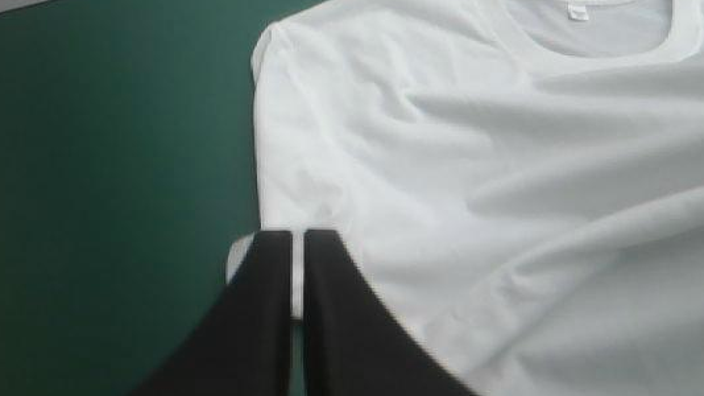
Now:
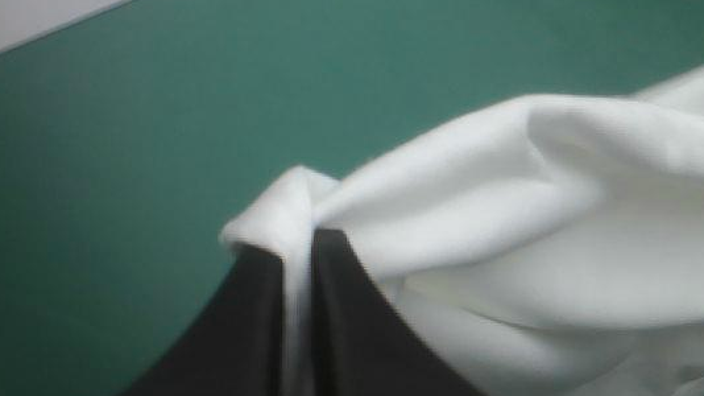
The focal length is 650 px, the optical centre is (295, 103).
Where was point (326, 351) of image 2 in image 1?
on the gripper
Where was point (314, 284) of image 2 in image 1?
on the gripper
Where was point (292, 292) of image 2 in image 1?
moved
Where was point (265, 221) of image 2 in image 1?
moved
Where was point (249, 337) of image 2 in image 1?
on the gripper
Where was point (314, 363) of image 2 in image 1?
on the gripper
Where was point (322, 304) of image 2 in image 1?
on the gripper
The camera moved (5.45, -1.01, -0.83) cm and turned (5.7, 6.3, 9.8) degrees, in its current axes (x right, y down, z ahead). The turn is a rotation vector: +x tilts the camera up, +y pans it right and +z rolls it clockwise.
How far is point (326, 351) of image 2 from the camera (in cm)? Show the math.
Match in image 1: it moves with the camera, so can't triangulate
Estimated depth ≈ 8.6 cm
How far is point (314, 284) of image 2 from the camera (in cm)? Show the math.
Match in image 1: it moves with the camera, so can't triangulate
Estimated depth ≈ 10.1 cm
